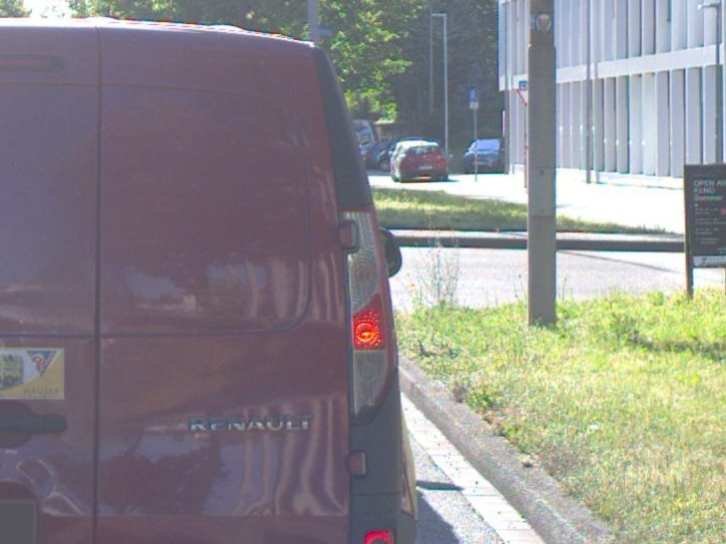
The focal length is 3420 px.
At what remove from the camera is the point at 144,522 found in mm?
7487

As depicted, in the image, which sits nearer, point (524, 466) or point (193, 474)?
point (193, 474)

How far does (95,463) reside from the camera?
7557 mm

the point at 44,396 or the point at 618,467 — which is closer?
the point at 44,396

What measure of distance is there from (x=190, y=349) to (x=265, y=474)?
0.32 meters

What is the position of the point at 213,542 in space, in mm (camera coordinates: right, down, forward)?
(-327, 588, 7492)

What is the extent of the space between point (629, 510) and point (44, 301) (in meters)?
5.62

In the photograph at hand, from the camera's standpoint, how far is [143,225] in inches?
295

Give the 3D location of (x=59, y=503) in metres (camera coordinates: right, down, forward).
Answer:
(-0.65, 0.49, 7.32)

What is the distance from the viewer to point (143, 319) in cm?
751

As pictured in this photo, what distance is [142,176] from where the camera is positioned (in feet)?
24.5

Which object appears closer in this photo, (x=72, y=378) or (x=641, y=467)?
(x=72, y=378)

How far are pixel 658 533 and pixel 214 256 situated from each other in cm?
492

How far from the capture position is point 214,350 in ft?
24.6

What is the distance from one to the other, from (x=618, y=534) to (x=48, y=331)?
5.31 meters

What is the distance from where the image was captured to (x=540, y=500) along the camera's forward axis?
1415 centimetres

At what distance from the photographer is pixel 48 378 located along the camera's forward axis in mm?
7452

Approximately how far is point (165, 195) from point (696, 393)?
10.9 meters

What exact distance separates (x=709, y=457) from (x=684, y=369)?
517 cm

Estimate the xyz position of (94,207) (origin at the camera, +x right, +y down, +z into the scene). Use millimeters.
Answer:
(-586, -141, 7452)

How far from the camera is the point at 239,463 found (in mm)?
7504
